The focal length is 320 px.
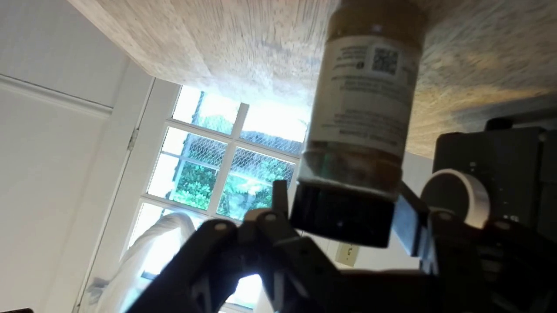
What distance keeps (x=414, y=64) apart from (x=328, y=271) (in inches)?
3.84

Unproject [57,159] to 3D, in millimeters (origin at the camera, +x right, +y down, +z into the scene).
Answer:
(-1208, 4, 1729)

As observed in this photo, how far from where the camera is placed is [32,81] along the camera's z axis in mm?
1680

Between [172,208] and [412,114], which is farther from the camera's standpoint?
[172,208]

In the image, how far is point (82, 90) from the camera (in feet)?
5.62

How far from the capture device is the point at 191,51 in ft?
0.92

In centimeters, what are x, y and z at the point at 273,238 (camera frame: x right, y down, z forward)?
(-0.2, 2.7, 10.8)

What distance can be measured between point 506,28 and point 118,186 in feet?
6.38

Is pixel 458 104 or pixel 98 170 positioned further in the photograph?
pixel 98 170

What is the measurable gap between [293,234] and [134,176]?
6.207ft

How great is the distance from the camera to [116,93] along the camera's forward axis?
5.726 ft

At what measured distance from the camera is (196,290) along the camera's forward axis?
87mm

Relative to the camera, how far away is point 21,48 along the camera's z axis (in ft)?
5.46

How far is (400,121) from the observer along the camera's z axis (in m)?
0.13

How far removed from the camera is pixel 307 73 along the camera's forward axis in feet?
0.83

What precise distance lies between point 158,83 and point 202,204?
0.75 m

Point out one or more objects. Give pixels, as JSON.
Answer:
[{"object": "clear spice bottle", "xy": [364, 100]}]

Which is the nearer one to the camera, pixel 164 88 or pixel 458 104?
pixel 458 104
